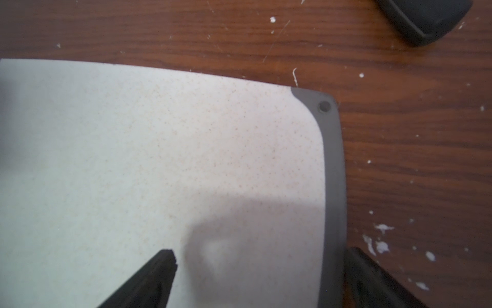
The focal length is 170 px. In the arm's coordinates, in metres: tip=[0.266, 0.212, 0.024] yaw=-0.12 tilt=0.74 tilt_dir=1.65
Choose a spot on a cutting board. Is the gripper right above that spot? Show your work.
Cutting board: at (147, 159)
Going straight down, the gripper lands at: (256, 249)
Gap right in the image: about -0.078 m
Gap up in the image: about 0.052 m
Image right, in the arm's axes = (cos(yaw), sin(yaw)) = (cos(-0.12), sin(-0.12)) = (0.993, -0.120)
Image up, in the arm's axes = (-sin(yaw), cos(yaw)) = (0.120, 0.993)
Move = gap right * image right + gap up * image up = -0.078 * (0.993, -0.120) + 0.052 * (0.120, 0.993) = (-0.071, 0.061) m
New position = tip + move = (0.266, 0.212) + (-0.071, 0.061) = (0.195, 0.273) m
Length of the move = sqrt((-0.071)^2 + 0.061^2) = 0.094 m
Lined up (within 0.02 m)? 0.094 >= 0.02, so no
